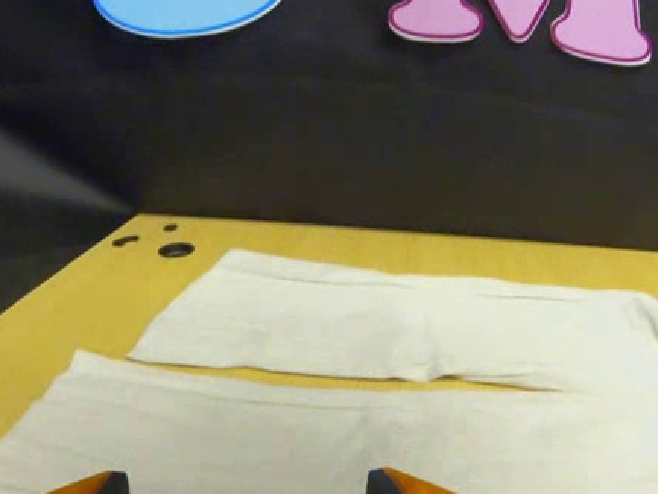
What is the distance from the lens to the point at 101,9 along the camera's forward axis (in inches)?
21.52

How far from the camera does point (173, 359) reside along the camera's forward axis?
1.452 ft

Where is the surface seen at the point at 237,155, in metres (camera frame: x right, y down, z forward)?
(-0.132, -0.154, 0.700)

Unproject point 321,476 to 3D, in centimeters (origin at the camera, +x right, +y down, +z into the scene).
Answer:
(0.0, 18.7, 31.6)

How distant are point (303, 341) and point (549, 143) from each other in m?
0.45

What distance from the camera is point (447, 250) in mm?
694

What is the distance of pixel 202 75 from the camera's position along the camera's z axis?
0.61 metres

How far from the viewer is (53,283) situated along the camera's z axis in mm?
583

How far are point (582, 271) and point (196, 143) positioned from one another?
603 millimetres

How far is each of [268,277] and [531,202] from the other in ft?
1.34

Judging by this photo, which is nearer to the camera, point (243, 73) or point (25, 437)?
point (25, 437)

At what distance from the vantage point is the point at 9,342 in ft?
1.46

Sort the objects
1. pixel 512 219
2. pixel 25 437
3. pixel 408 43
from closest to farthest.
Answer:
pixel 25 437, pixel 408 43, pixel 512 219

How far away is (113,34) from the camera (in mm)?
578

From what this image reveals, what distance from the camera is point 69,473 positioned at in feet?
0.95

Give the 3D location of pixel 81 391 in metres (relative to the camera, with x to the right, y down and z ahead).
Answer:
(-0.222, 0.150, 0.383)

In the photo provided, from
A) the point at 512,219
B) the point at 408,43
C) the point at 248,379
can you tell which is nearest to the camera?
the point at 248,379

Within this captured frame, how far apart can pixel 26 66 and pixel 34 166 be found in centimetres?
20.4

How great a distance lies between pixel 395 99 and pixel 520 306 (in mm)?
333

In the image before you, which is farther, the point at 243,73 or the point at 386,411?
the point at 243,73

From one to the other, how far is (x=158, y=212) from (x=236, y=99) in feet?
0.92

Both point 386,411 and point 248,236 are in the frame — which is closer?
point 386,411

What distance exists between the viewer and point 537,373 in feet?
1.40
